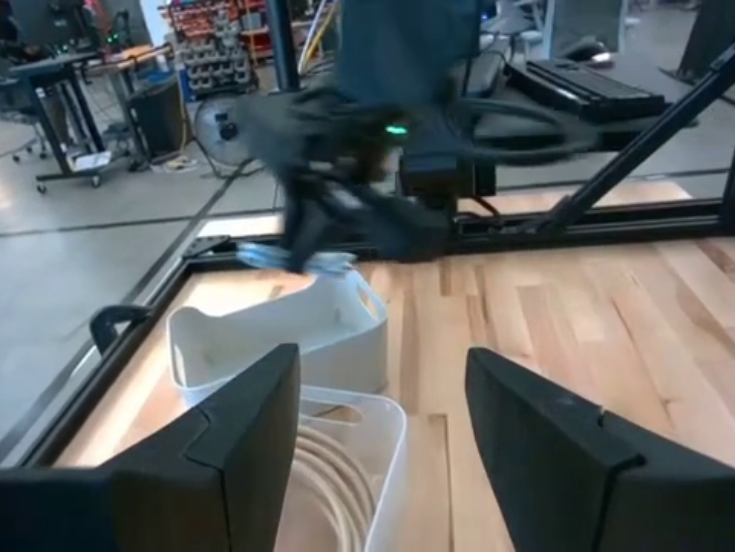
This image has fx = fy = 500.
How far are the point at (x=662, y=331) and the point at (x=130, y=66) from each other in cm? ~449.4 cm.
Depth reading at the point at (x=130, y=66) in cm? ~397.2 cm.
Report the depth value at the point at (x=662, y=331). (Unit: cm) ~51.3 cm.
